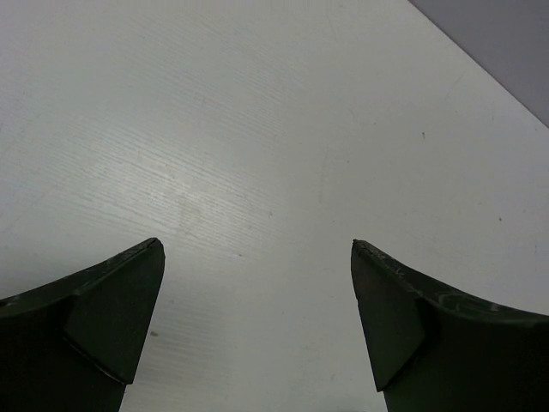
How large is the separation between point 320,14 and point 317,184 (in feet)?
0.653

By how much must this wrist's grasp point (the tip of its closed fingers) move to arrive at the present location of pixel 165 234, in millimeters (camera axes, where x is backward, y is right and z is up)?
(-143, -83, -5)

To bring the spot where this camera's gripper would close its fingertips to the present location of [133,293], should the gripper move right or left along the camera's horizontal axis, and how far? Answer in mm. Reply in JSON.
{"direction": "left", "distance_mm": 41}

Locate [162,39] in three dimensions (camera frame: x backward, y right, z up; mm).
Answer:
(-301, -95, 153)

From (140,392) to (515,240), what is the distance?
0.578 meters

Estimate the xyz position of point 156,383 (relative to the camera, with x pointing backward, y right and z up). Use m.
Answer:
(-0.281, -0.094, -0.146)

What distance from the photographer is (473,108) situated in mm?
508

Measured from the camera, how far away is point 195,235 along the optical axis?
304 mm

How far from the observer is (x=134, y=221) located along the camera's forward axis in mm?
281

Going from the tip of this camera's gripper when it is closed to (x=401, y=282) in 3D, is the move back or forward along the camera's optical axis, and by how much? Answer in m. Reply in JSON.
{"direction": "back", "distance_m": 0.056}

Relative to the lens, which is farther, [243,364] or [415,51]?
[415,51]

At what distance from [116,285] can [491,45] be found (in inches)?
23.44

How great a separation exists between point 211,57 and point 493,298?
1.695ft

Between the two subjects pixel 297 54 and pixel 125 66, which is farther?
pixel 297 54

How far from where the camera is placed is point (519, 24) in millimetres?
444

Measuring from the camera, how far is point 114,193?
27.5 centimetres

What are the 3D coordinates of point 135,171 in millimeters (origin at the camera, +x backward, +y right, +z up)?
(-284, -112, 32)

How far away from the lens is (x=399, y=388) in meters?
0.095

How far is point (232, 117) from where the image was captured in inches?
12.90

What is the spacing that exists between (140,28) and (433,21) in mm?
410

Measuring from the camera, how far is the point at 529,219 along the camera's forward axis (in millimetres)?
562

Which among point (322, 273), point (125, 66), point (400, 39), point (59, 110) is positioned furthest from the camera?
point (400, 39)

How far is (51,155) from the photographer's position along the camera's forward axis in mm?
257

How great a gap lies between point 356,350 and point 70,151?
0.347m

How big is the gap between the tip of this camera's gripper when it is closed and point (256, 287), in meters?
0.188

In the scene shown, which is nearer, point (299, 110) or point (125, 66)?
point (125, 66)

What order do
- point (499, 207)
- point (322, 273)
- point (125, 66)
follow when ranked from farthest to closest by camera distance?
point (499, 207) → point (322, 273) → point (125, 66)
